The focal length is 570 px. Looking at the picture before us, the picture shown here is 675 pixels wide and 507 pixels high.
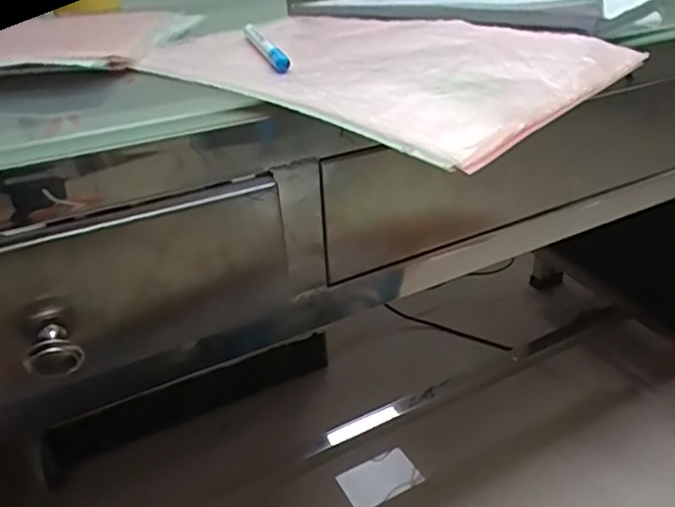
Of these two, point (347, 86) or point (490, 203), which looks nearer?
point (347, 86)

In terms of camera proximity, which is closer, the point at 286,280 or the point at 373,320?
the point at 286,280

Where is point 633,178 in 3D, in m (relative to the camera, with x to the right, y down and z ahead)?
(0.251, -0.063, 0.485)

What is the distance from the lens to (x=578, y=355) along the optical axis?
113.7cm

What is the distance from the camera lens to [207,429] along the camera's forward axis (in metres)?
1.106

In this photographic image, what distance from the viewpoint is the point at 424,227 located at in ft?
1.280

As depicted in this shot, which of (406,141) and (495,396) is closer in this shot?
(406,141)

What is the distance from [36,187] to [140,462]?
0.887 m

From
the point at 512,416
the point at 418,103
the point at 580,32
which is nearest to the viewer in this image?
the point at 418,103

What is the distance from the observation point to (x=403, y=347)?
133.3 cm

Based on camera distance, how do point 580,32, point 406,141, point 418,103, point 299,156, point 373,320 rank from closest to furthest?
1. point 406,141
2. point 418,103
3. point 299,156
4. point 580,32
5. point 373,320

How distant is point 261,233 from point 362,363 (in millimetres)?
1004

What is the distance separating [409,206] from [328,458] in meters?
0.639

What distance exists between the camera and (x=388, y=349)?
4.312 ft

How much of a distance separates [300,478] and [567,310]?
90.5cm

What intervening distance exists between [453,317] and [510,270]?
181 millimetres

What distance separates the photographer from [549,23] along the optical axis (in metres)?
0.416

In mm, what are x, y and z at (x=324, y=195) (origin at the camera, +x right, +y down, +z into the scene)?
(-8, -35, 343)

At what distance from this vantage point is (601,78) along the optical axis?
12.64 inches

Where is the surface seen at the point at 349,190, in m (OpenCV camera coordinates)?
(0.007, -0.038, 0.349)

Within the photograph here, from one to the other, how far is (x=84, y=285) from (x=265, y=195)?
10.5cm

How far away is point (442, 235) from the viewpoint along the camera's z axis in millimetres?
403

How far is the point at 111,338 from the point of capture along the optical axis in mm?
315
